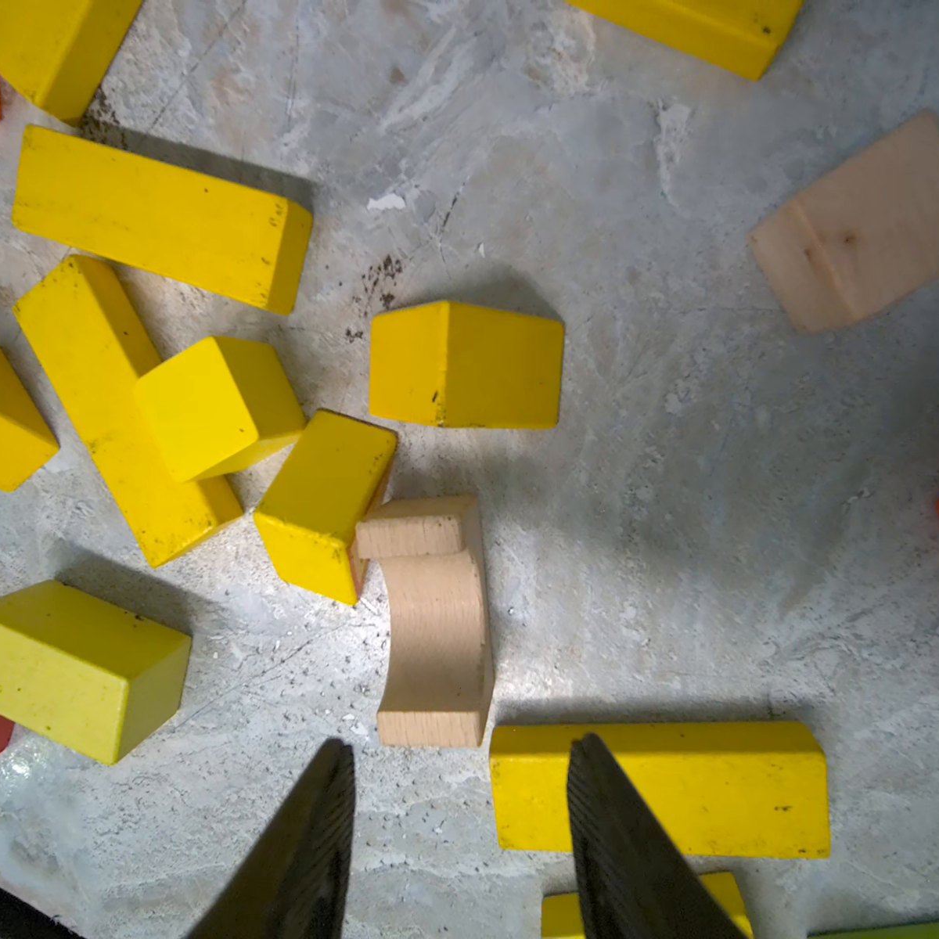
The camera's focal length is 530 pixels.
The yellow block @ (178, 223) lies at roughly 15 cm from the camera.
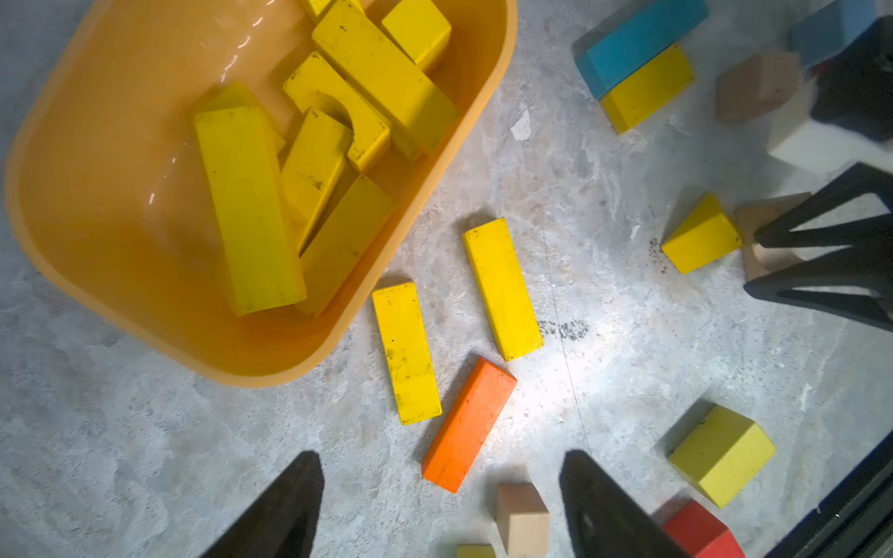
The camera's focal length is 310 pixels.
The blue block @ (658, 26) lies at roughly 21 cm from the camera.
